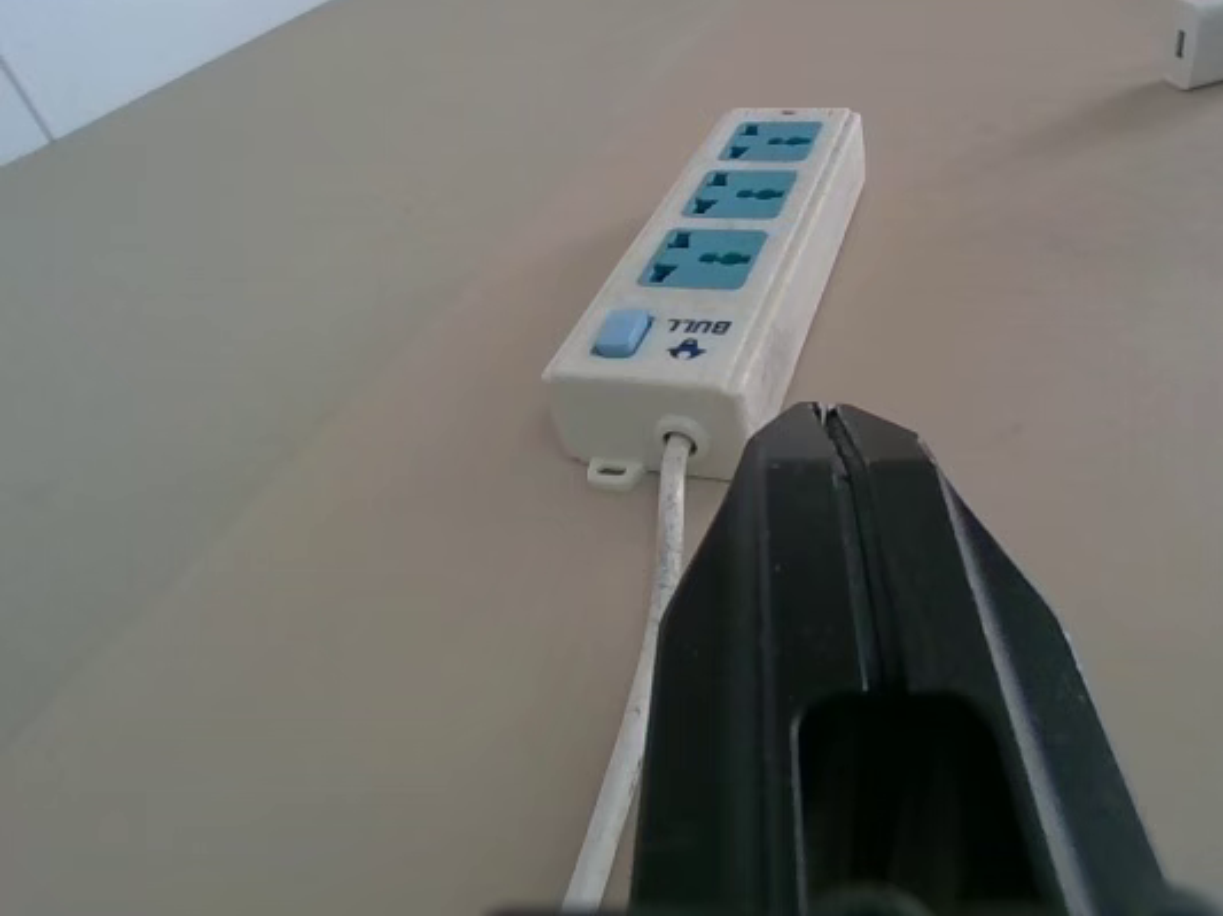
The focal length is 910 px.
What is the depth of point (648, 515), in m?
0.240
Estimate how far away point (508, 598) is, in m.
0.225
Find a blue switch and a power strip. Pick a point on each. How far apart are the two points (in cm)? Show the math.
Blue switch: pixel (625, 329), depth ≈ 23.6 cm
Power strip: pixel (684, 347), depth ≈ 23.2 cm
Gap in the image plane ≈ 1.6 cm
Depth gap = 23.6 − 23.2 = 0.4 cm
Distance = √(gap in the image plane² + depth gap²) = √(1.6² + 0.4²) = 1.6 cm
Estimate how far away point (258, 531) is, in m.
0.256
